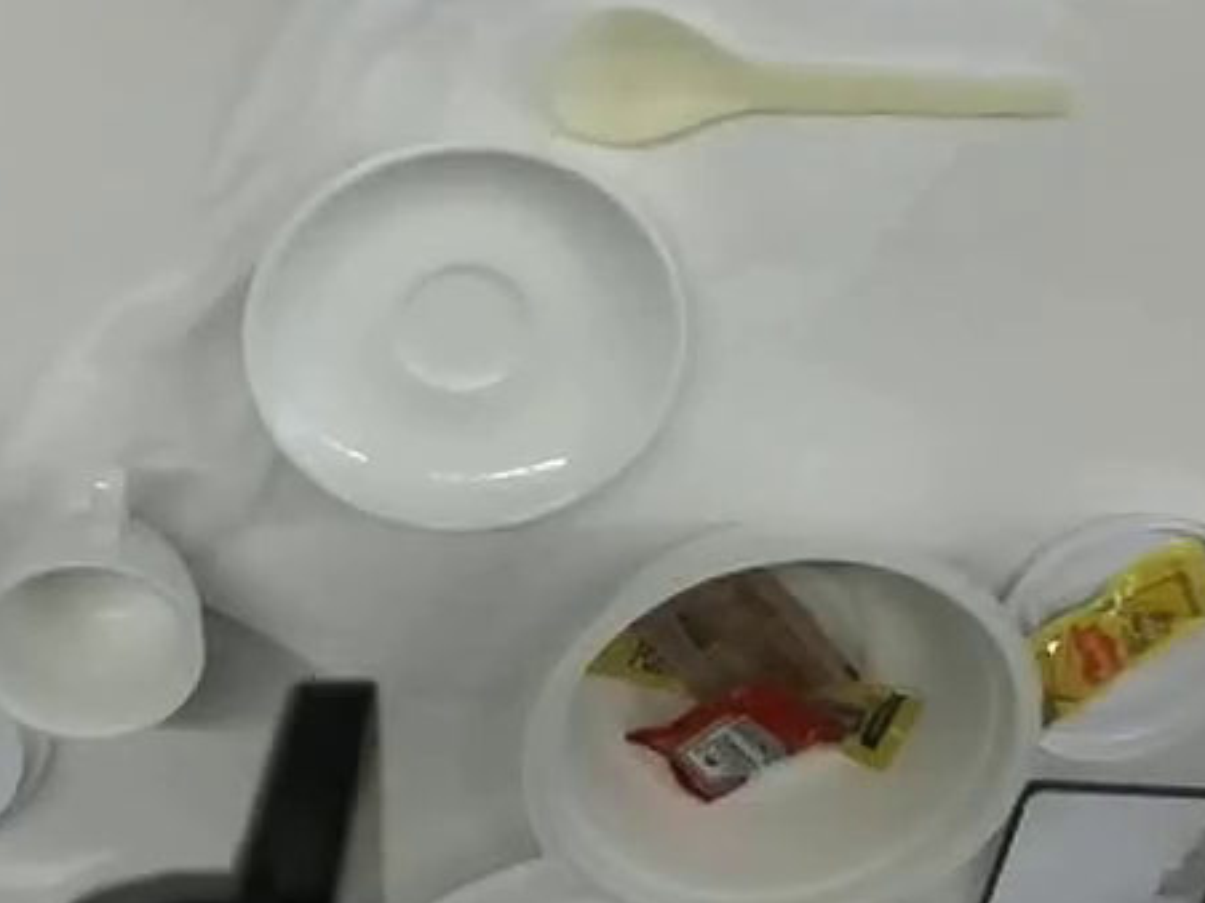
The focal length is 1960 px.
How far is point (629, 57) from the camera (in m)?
0.505
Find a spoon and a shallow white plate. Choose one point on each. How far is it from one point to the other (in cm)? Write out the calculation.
Spoon: at (653, 78), depth ≈ 50.8 cm
Shallow white plate: at (463, 305), depth ≈ 53.5 cm
Difference in the image plane ≈ 7.5 cm
Depth difference = 53.5 - 50.8 = 2.7 cm
Total distance = √(difference in the image plane² + depth difference²) = √(7.5² + 2.7²) = 8.0 cm
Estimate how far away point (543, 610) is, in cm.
59.9
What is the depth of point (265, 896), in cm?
12.5
